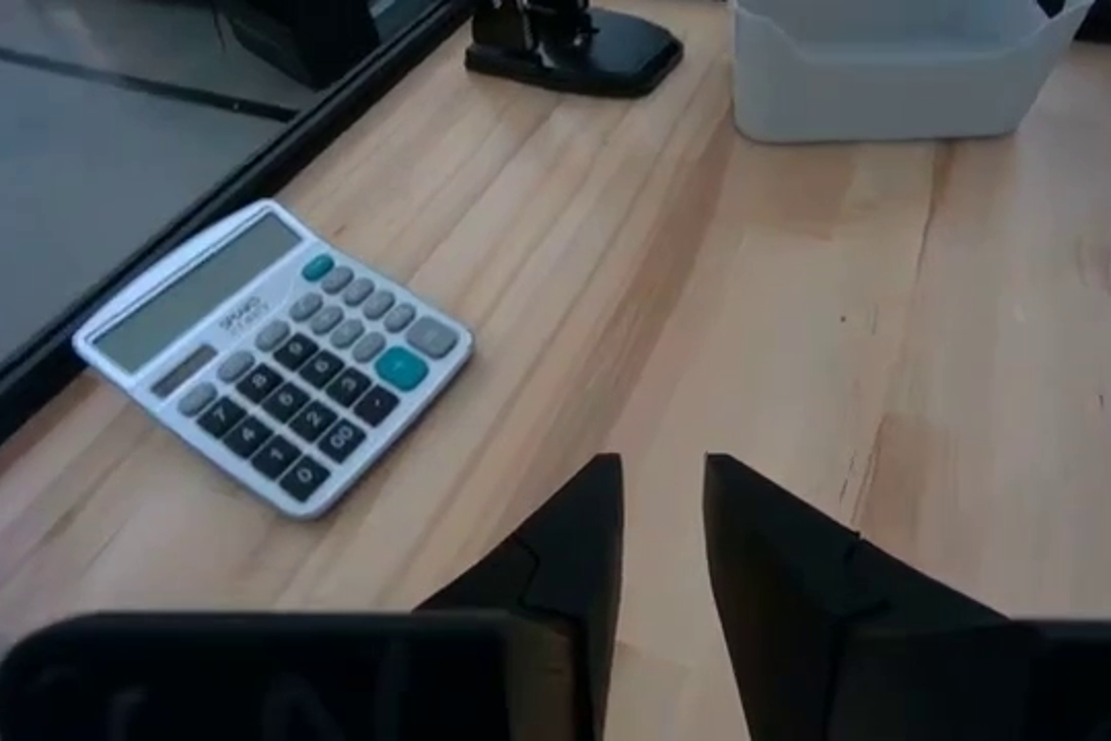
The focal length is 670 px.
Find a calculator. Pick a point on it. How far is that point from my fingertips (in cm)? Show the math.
Where the fingertips would meet: pixel (675, 493), depth ≈ 11.0 cm
Calculator: pixel (276, 350), depth ≈ 31.4 cm
Ahead = object depth - fingertip depth = 31.4 - 11.0 = 20.4 cm
Right of the fingertips ≈ -16.9 cm
Down from the fingertips ≈ -3.1 cm
Total distance = sqrt(ahead^2 + right^2 + down^2) = sqrt(20.4^2 + (-16.9)^2 + (-3.1)^2) = 26.7 cm
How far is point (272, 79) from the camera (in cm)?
228.9
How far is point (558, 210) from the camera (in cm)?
40.0
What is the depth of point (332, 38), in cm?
213.3
